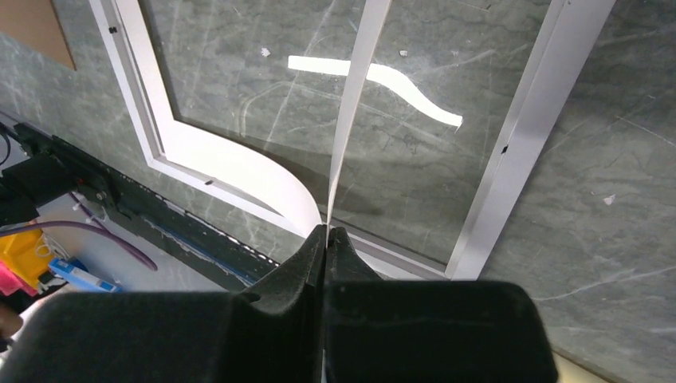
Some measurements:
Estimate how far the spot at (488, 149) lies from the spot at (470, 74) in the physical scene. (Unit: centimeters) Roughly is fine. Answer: ~4 cm
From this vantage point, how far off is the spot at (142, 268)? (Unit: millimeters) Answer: It's about 606 mm away.
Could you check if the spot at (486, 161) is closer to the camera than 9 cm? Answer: No
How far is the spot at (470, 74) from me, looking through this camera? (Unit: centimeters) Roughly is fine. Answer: Somewhere near 18 cm.
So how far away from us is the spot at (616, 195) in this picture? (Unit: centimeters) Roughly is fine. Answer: 18 cm, roughly.
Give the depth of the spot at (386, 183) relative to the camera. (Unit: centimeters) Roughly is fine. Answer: I'd estimate 25 cm.
